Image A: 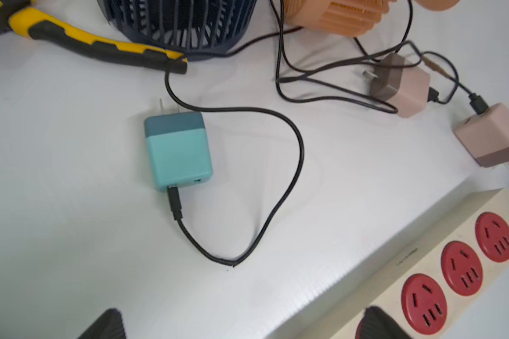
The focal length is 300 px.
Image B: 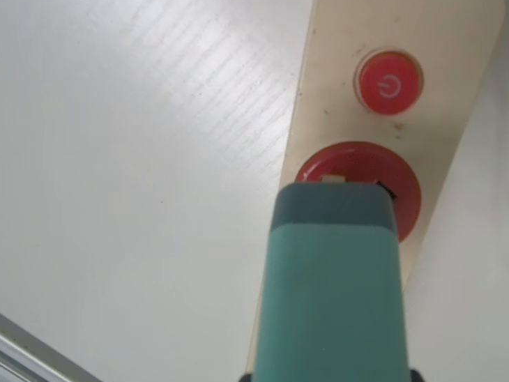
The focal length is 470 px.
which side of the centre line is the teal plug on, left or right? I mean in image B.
right
